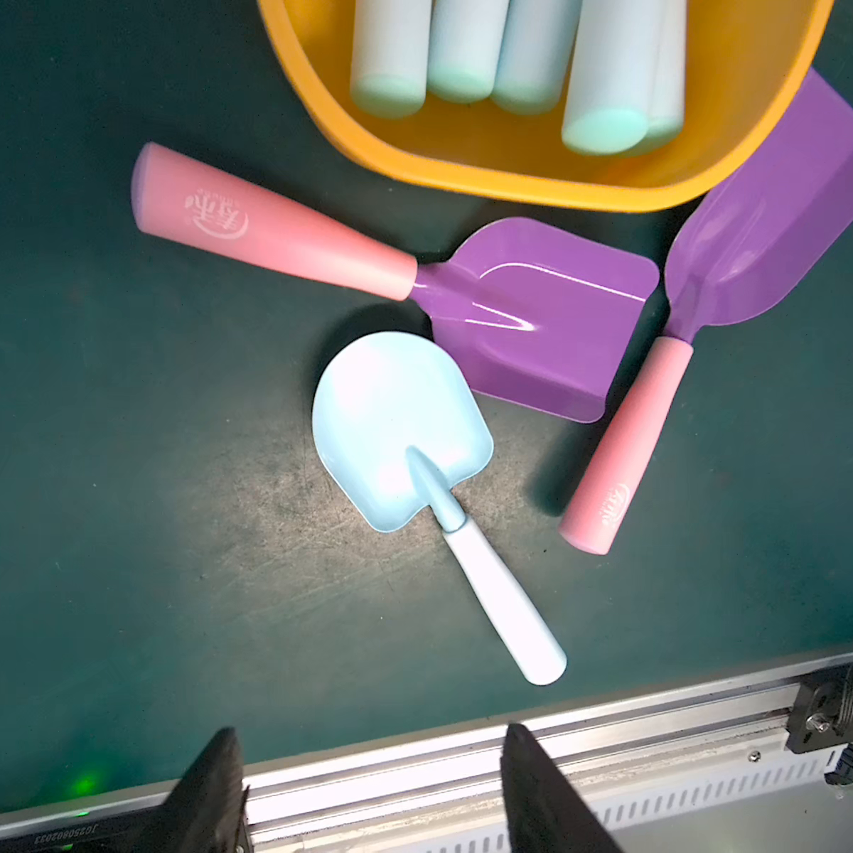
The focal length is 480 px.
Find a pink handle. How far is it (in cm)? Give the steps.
Location: (197, 205)
Endpoints: (132, 180), (408, 293)
Span in pixels = sqrt((408 - 132)^2 + (293 - 180)^2) = 298 px
Real span: about 10.4 cm
Depth = focal length * real span / span in pixels = 480 * 10.4 / 298 = 16.8 cm
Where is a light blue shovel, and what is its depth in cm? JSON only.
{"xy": [401, 433], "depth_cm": 22.3}
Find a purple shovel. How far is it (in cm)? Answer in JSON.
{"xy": [766, 223], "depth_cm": 21.9}
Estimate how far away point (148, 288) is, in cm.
19.1
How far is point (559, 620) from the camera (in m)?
0.300
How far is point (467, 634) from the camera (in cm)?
29.0
